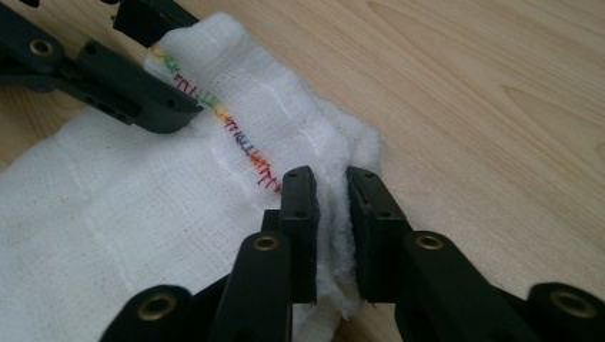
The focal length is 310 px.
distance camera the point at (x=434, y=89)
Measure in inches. Approx. 5.2 in
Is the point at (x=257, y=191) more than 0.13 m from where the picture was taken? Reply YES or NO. NO
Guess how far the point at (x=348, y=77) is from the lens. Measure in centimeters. Approx. 13.9 cm
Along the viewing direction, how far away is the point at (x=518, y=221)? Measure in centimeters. Approx. 10.9 cm
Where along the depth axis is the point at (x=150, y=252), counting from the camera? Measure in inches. Approx. 3.4 in
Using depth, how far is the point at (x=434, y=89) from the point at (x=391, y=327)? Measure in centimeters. Approx. 9.6 cm
